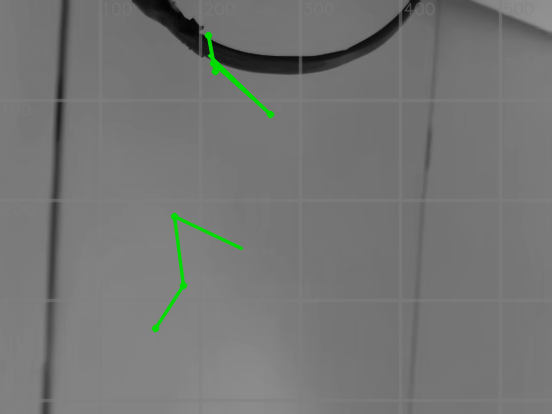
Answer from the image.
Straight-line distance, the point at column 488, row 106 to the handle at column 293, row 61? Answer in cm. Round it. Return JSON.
{"value_cm": 28}
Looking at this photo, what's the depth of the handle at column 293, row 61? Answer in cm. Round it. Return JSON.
{"value_cm": 49}
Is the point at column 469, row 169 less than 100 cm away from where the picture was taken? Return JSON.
{"value": true}
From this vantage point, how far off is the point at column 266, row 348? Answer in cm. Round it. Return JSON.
{"value_cm": 47}
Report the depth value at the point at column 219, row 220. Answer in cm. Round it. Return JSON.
{"value_cm": 45}
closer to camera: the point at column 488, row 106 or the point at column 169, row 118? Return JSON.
{"value": "point at column 169, row 118"}
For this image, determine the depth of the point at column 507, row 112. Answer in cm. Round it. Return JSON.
{"value_cm": 65}
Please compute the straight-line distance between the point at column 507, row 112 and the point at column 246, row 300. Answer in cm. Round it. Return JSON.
{"value_cm": 41}
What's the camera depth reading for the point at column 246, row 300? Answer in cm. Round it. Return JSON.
{"value_cm": 46}
